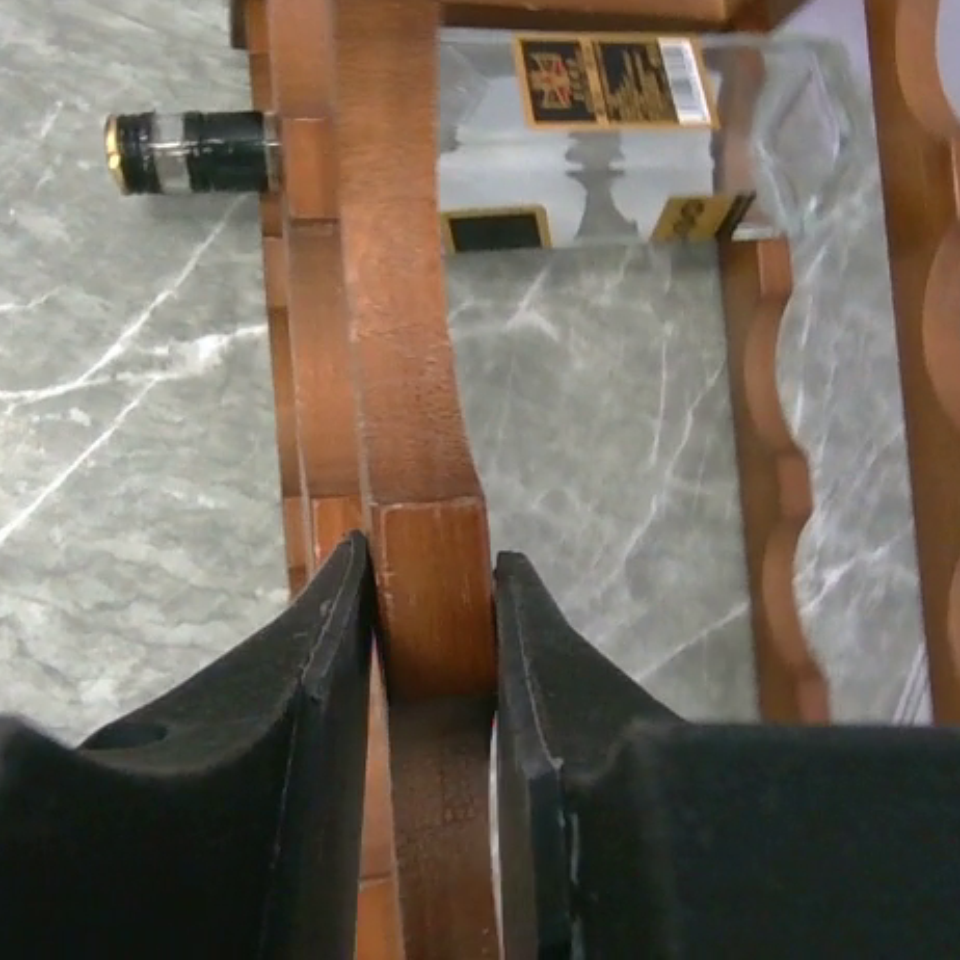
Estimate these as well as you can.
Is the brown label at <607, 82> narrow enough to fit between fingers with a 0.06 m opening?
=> yes
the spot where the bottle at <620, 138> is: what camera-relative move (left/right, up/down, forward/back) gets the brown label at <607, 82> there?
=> 0.005 m to the right; 0.019 m down; 0.004 m forward
